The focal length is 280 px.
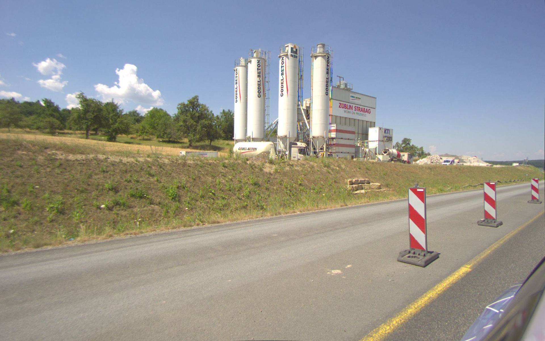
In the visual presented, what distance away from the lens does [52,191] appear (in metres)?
8.72

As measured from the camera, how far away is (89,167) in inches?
403

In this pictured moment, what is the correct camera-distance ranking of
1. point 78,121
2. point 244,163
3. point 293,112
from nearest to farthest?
point 244,163 → point 293,112 → point 78,121

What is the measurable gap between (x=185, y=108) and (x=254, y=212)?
202 feet

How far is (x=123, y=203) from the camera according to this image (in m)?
9.52

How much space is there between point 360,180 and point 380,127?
4503cm

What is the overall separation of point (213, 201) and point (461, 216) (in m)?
8.95

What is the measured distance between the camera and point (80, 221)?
322 inches

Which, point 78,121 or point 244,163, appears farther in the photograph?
point 78,121

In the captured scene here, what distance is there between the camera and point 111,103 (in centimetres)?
6548

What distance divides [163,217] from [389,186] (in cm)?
1765

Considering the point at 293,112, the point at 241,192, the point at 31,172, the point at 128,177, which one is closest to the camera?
the point at 31,172

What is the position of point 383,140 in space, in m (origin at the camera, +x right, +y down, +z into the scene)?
(25.23, -5.60, 62.01)

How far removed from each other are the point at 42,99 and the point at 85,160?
9163 cm

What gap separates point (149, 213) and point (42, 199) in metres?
2.97

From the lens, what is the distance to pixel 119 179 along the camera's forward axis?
1041 centimetres

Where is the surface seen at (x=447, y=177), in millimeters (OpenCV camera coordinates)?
(20502, 1127, 32287)

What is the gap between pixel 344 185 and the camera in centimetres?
1803

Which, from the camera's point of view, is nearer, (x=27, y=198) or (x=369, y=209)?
(x=27, y=198)

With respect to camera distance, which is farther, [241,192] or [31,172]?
[241,192]

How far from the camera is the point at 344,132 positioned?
54323mm

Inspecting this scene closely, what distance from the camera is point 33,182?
8.65 m

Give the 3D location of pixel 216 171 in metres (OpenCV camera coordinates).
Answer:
(-2.55, 0.18, 13.69)
